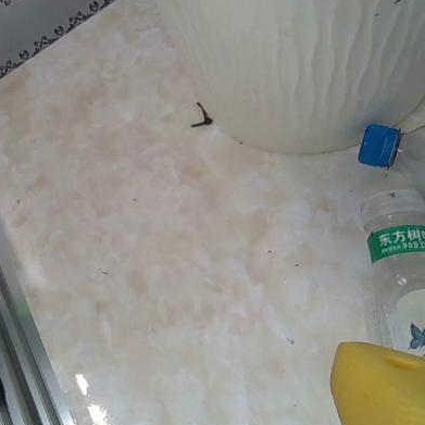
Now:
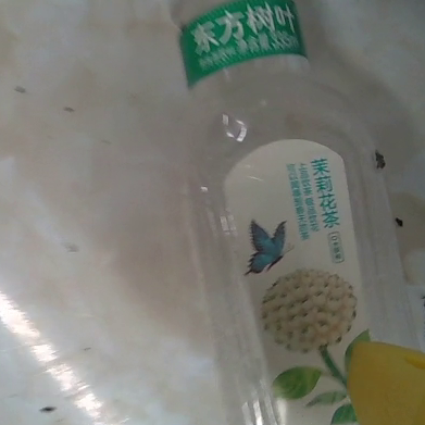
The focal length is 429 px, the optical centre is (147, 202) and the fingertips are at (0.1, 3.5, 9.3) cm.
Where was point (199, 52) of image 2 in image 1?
[382, 246]
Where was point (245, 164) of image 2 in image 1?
[406, 297]
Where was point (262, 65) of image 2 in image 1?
[414, 255]
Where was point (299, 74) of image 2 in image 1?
out of view
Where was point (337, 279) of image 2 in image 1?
out of view
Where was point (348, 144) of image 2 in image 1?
out of view
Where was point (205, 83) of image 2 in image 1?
[383, 260]
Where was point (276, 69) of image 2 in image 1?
[421, 258]
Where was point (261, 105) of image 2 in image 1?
[414, 272]
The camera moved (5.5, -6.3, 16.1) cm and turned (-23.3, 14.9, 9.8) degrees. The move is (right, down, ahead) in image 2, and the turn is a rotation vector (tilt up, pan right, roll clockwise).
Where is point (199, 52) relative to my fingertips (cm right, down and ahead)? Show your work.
In image 1: (382, 246)
Lens distortion: too large to triangulate
Estimated depth: about 13.2 cm
Right of the camera = (x - centre x) * depth / focal length = (199 - 147) * 13.2 / 429 = 1.6 cm
Down from the camera = (y - centre y) * depth / focal length = (52 - 202) * 13.2 / 429 = -4.6 cm
Offset = (right, down, depth) - fingertips = (1.6, -4.6, 13.2) - (0.1, 3.5, 9.3) = (1.5, -8.1, 3.9) cm
Between the fingers? no
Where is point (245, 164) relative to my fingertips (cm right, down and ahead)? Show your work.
In image 1: (406, 297)
Lens distortion: small
With the camera's turn undone = (406, 297) rotated by (23.3, -14.9, -9.8) degrees = (270, 87)
Shift in y = 87 - 164 = -77 px
Pixels from centre = 87 - 202 = -115 px
Depth = (focal length * move down - pixels from centre * move ahead) / shift = (429 * (-6.3) - (-115) * 16.1) / (-77) = (-2702.7 - (-1851.5)) / (-77) = -851.2 / (-77) = 11.1 cm
Right of the camera = (x - centre x) * depth / focal length = (245 - 147) * 11.1 / 429 = 2.5 cm
Down from the camera = (y - centre y) * depth / focal length = (164 - 202) * 11.1 / 429 = -1.0 cm
Offset = (right, down, depth) - fingertips = (2.5, -1.0, 11.1) - (0.1, 3.5, 9.3) = (2.4, -4.5, 1.8) cm
Between the fingers? no
